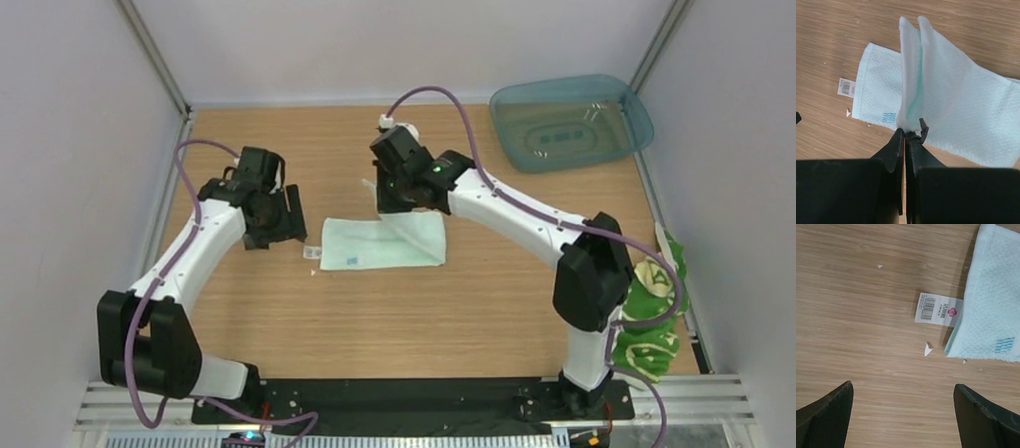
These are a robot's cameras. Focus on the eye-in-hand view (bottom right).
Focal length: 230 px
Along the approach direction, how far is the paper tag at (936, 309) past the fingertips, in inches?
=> 4.2 inches
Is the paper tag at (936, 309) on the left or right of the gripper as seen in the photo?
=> right
